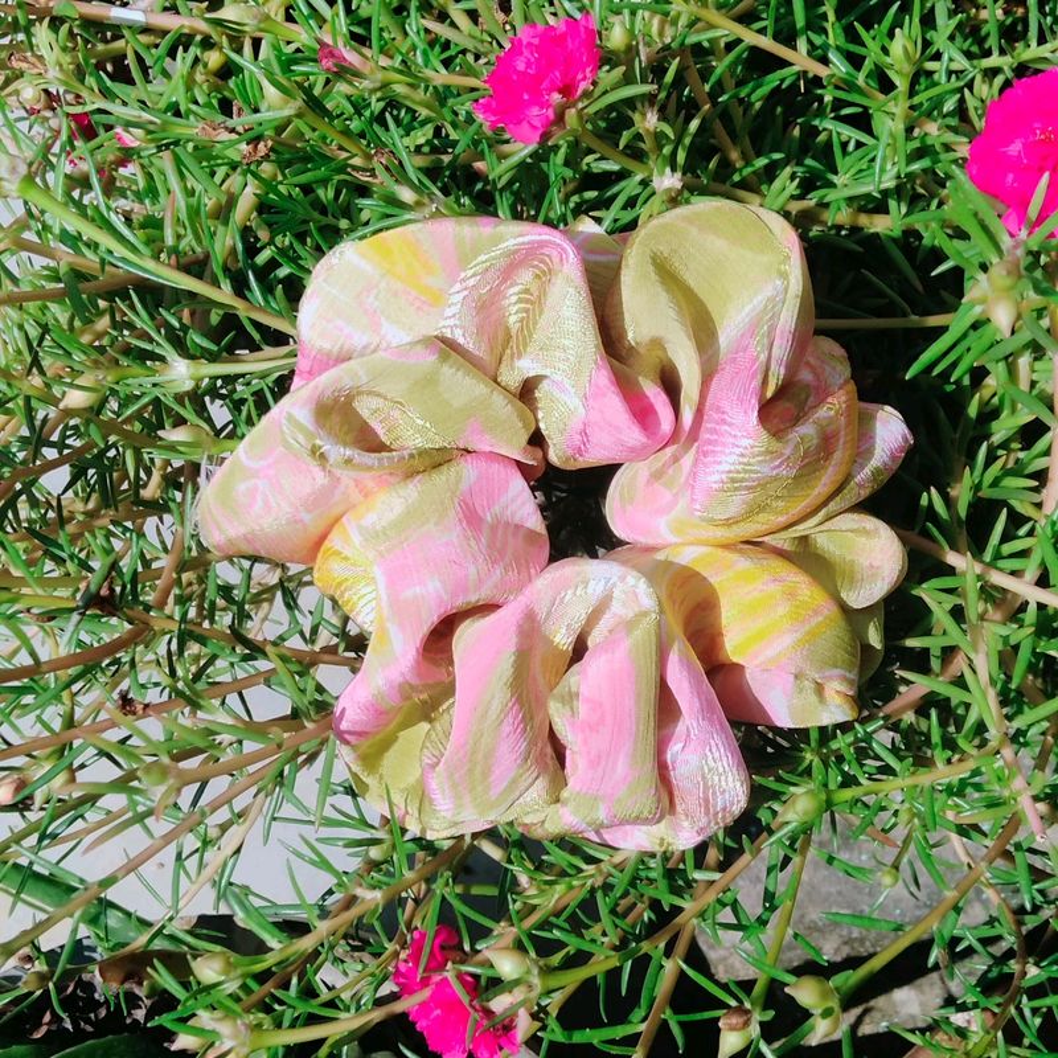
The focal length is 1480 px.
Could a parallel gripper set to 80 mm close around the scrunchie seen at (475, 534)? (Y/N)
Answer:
N
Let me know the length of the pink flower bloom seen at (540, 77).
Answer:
29 mm
